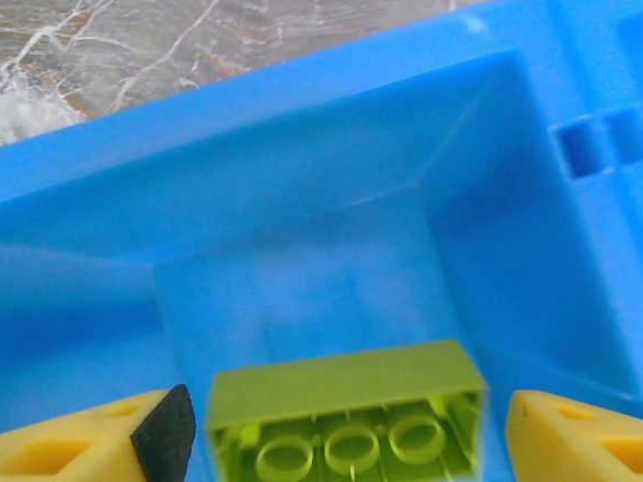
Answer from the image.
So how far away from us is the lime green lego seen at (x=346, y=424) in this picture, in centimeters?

About 9.4 centimeters.

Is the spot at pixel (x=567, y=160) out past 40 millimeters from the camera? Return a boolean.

True

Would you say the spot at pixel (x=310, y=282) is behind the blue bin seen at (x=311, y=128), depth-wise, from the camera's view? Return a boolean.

True

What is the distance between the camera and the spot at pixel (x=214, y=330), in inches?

About 7.6 inches.

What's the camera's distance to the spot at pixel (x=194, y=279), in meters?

About 0.194 meters.

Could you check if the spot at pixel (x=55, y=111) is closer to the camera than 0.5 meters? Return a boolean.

True

